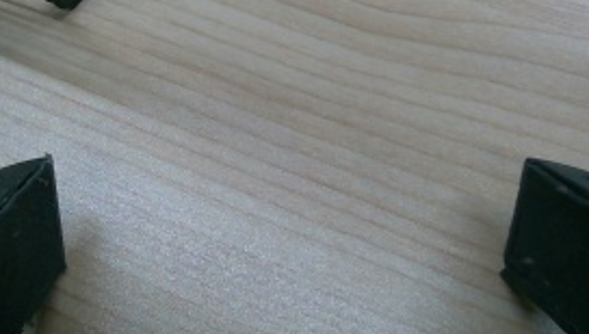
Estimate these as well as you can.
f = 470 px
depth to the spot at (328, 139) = 4in
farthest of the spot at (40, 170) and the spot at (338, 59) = The spot at (338, 59)
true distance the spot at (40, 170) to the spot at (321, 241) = 2in
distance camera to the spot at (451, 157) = 4in
